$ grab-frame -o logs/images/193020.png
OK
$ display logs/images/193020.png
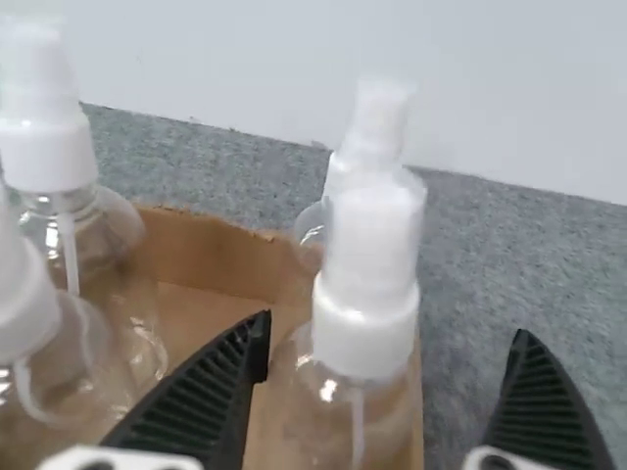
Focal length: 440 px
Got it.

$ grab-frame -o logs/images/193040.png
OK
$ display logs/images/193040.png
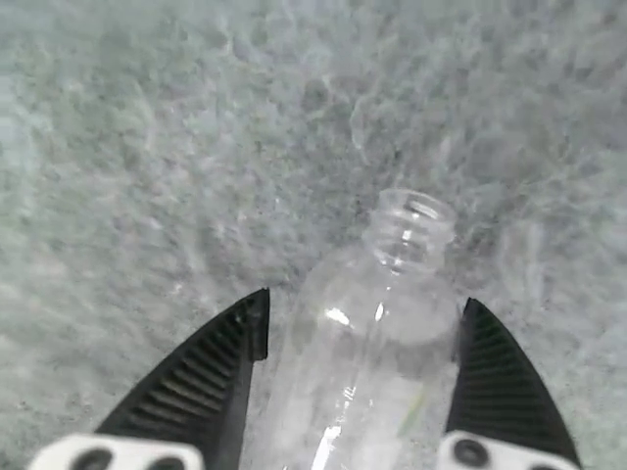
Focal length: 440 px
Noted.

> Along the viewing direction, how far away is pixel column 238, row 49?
11.0 cm
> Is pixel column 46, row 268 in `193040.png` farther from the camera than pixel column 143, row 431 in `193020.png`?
Yep
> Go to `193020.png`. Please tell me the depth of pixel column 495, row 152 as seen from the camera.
33.3 cm
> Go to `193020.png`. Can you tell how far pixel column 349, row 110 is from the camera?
31.9 cm
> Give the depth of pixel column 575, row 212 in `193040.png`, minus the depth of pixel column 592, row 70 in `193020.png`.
-17.1 cm
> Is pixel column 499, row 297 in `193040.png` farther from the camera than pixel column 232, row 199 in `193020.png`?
Nope
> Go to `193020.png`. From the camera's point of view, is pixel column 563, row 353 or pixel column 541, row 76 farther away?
Pixel column 541, row 76
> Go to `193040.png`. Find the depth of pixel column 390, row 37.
10.7 cm
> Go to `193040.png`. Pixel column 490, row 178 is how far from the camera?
12.1 cm
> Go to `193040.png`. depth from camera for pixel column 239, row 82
11.3 cm
